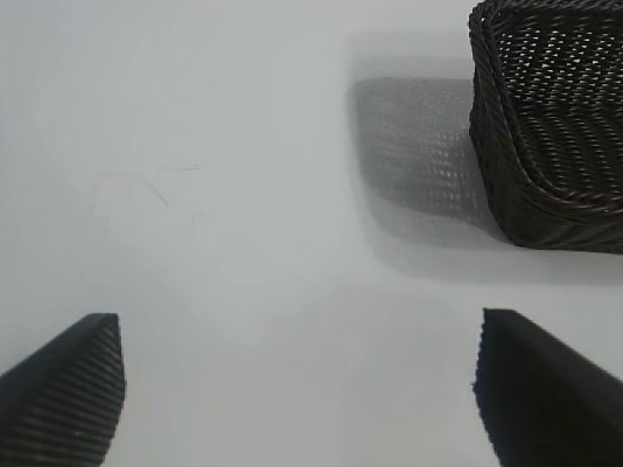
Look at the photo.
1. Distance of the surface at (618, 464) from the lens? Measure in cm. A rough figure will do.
8 cm.
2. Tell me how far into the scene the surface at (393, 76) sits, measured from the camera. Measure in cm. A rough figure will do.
54 cm.
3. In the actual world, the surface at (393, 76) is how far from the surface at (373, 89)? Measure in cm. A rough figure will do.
3 cm.
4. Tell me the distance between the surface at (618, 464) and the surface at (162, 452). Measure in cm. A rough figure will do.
30 cm.
